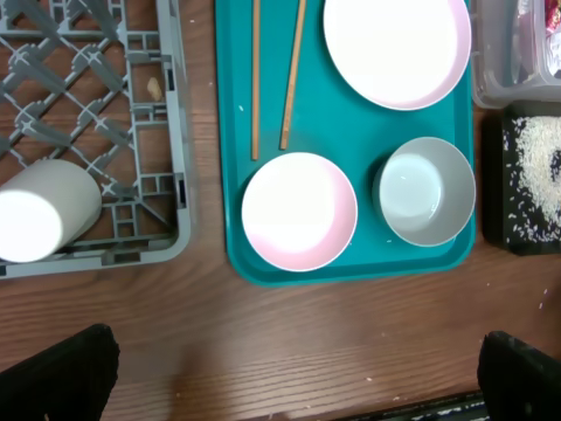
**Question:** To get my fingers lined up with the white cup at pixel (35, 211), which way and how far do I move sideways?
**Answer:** 0.189 m to the left.

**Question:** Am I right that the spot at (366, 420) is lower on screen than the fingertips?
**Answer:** Yes.

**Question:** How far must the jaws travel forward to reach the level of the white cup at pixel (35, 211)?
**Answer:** About 0.172 m.

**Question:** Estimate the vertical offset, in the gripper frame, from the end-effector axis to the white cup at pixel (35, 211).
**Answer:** 0.047 m down.

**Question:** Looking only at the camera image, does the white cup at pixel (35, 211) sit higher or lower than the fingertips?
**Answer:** Higher.

